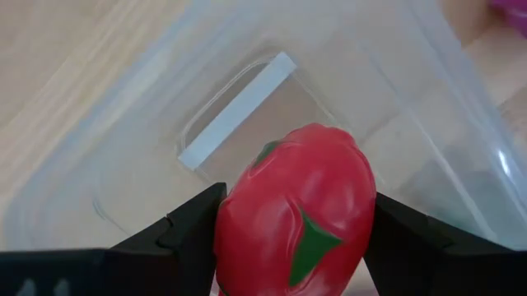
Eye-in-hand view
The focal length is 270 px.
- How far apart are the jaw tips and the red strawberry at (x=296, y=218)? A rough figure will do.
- 37 millimeters.
